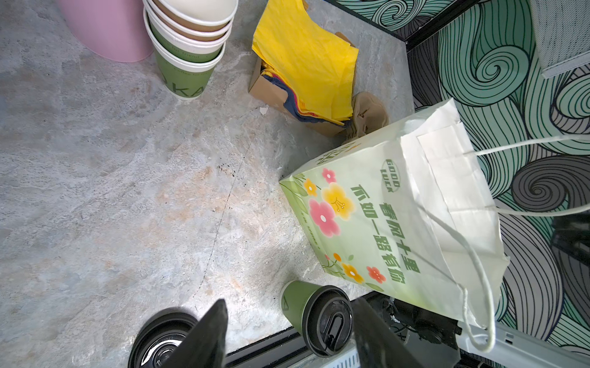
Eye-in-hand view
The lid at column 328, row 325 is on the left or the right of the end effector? right
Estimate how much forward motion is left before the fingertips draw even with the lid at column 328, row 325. 0.116 m
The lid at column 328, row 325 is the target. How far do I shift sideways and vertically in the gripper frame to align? right: 0.054 m, down: 0.206 m
